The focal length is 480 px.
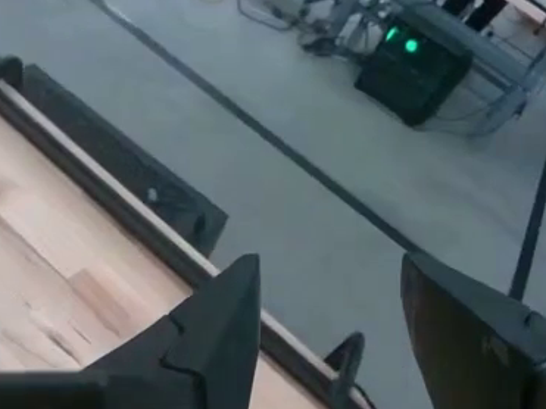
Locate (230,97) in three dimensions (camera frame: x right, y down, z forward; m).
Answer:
(-0.206, -0.521, 2.316)

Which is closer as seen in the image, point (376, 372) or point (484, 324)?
point (484, 324)

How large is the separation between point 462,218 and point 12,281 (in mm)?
2241

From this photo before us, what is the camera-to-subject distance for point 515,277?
2.23 metres

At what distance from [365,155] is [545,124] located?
202.2 centimetres

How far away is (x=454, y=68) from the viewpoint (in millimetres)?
2538

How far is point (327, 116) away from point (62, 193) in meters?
2.06

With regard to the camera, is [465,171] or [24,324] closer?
[24,324]

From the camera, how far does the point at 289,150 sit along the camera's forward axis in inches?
87.41

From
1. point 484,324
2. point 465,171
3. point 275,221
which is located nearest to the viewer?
point 484,324

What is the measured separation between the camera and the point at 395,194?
2.30 metres

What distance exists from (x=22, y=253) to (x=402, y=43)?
251.2 cm

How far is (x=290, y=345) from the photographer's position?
0.56 metres

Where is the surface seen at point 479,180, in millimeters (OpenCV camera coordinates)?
(1179, -140, 2689)

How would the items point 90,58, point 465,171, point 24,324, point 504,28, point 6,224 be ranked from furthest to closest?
1. point 504,28
2. point 465,171
3. point 90,58
4. point 6,224
5. point 24,324

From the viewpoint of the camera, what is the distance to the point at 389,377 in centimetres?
161.7

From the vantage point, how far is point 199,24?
266.0 centimetres

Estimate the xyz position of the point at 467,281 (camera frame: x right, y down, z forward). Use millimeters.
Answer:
(36, 14, 87)

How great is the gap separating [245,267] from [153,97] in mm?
2132

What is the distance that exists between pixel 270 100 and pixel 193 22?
69.0 cm

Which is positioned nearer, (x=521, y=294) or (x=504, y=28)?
(x=521, y=294)

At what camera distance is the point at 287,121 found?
7.752ft

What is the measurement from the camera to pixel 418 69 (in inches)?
103.72
